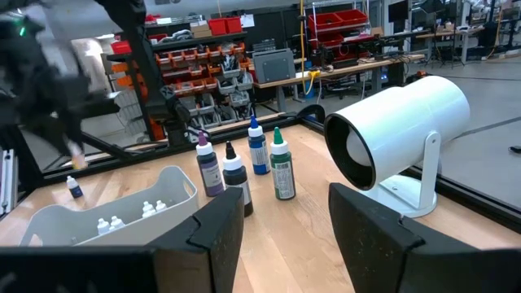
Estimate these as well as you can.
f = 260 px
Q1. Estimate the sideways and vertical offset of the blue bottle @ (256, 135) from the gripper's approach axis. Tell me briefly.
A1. It's 2.4 centimetres to the left and 10.1 centimetres down.

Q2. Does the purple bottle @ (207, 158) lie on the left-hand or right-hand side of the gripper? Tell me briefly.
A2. From what I can see, left.

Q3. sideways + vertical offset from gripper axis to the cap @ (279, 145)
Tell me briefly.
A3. It's 1.5 centimetres to the right and 8.5 centimetres down.

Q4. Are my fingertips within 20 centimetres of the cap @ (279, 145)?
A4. no

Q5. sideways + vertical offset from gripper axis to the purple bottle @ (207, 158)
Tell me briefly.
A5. Go 10.7 centimetres to the left and 12.4 centimetres down.

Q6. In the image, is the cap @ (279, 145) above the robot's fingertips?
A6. Yes.

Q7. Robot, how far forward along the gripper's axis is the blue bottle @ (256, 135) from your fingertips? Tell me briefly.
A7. Approximately 38.5 centimetres.

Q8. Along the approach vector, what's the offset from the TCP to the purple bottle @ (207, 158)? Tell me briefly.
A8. Estimated 32.6 centimetres.

